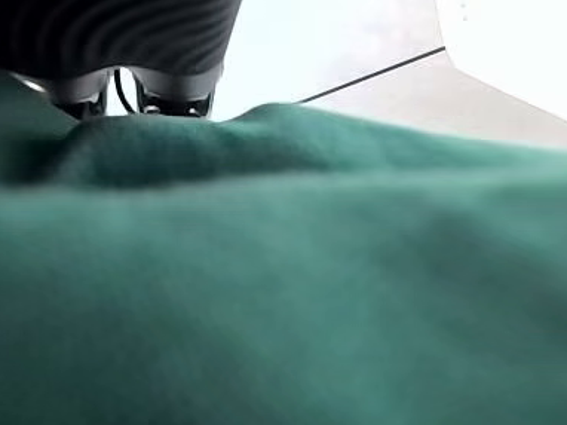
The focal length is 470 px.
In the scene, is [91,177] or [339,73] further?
[339,73]

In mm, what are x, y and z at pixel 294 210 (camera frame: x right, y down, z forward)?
(1, 0, 71)

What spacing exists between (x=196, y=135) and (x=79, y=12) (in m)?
0.03

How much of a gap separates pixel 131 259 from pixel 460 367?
44 mm

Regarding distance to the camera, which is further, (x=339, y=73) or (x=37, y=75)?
(x=339, y=73)

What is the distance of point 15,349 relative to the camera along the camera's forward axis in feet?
0.16

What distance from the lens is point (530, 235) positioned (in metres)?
0.08

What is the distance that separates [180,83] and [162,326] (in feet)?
0.18

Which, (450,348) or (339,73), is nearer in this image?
(450,348)

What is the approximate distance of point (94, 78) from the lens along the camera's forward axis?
3.45 inches

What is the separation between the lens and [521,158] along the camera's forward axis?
90 millimetres

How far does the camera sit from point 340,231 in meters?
0.07

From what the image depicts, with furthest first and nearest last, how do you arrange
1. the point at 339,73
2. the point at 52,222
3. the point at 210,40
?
the point at 339,73 → the point at 210,40 → the point at 52,222

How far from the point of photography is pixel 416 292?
0.07 m

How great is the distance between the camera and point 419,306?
6.7cm

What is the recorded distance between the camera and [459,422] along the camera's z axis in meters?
0.06

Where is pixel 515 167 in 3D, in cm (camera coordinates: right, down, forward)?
(3.9, -0.8, 8.7)

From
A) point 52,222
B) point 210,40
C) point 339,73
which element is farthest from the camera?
point 339,73

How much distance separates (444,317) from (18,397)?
0.179 feet

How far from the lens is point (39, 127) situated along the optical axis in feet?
0.28

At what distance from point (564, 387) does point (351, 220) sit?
0.110 ft

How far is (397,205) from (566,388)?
32mm

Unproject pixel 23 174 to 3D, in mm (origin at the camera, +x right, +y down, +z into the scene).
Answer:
(-45, -7, 76)
